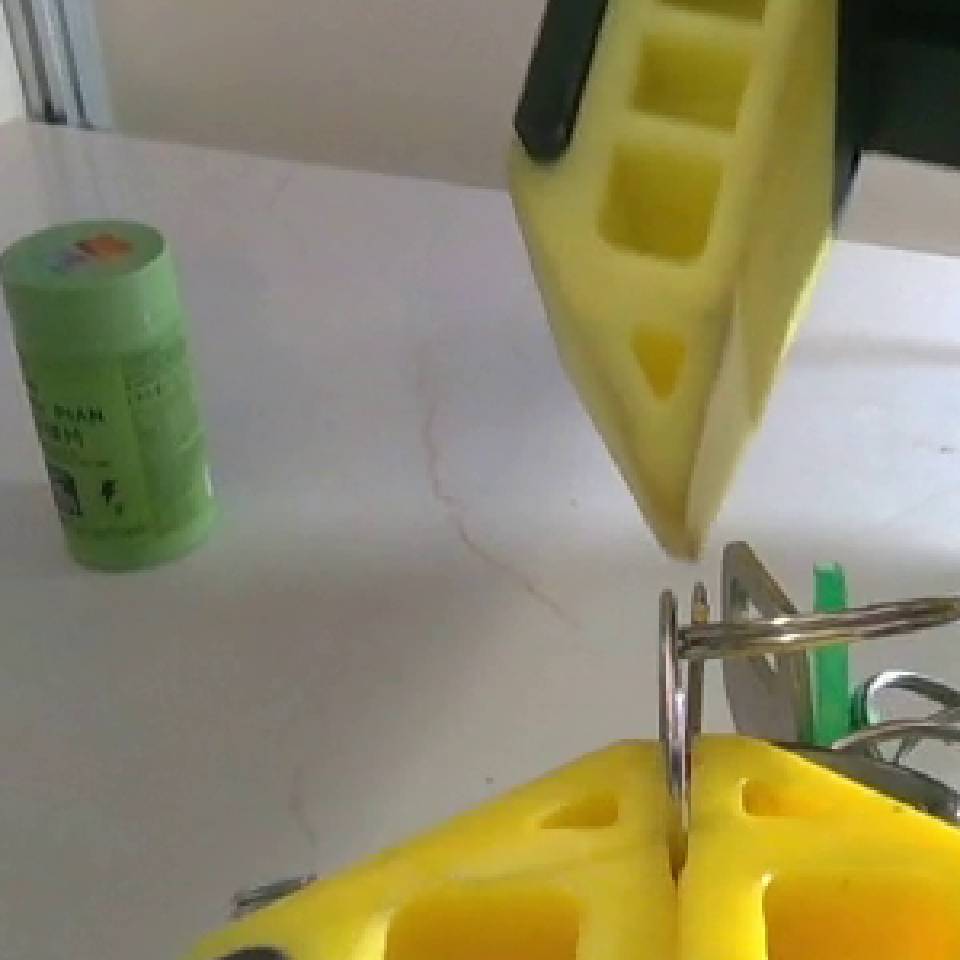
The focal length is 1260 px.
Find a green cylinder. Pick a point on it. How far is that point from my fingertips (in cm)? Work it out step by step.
Where the fingertips would meet: pixel (682, 809), depth ~ 9.4 cm
Green cylinder: pixel (94, 296), depth ~ 37.1 cm
Forward = object depth - fingertip depth = 37.1 - 9.4 = 27.7 cm
Right of the fingertips ~ -16.9 cm
Down from the fingertips ~ -4.8 cm
Straight-line distance = sqrt(forward**2 + right**2 + down**2) = sqrt(27.7**2 + (-16.9)**2 + (-4.8)**2) = 32.8 cm
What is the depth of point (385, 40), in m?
0.780
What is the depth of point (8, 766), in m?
0.345
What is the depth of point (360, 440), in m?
0.490
